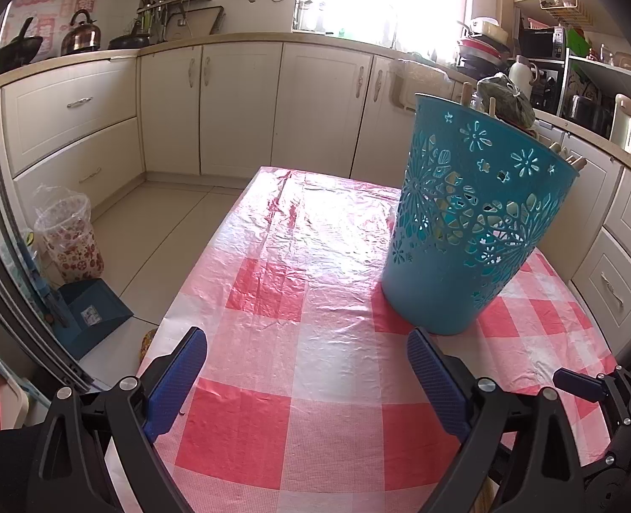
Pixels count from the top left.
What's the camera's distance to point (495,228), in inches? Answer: 4.8 in
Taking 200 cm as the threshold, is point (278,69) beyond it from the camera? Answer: no
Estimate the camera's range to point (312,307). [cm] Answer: 19.1 cm
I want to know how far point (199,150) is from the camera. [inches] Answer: 43.7 in
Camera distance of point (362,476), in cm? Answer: 9.8 cm
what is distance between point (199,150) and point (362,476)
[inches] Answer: 52.5 in
